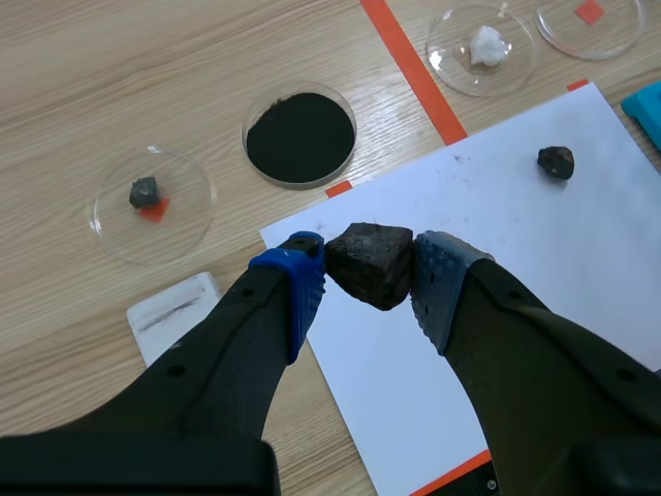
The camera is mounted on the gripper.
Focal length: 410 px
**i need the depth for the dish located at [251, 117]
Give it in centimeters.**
32.4

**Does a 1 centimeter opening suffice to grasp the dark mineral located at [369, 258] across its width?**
No

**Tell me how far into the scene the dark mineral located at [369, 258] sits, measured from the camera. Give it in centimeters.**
13.5

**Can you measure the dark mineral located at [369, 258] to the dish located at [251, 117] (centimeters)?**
23.3

